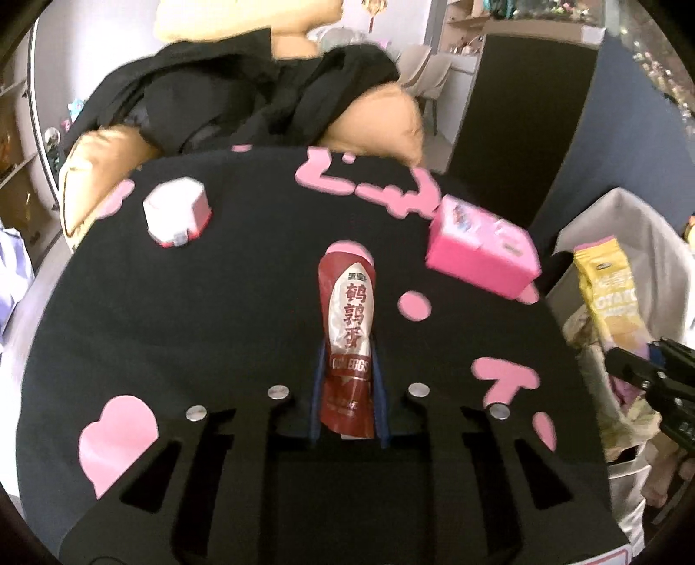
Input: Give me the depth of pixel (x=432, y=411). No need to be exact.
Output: Roughly 7 centimetres.
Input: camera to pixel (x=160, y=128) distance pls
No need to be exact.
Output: Roughly 33 centimetres.
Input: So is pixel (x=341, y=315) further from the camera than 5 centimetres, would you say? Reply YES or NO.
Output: YES.
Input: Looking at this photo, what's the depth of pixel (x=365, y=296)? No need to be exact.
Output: Roughly 12 centimetres.
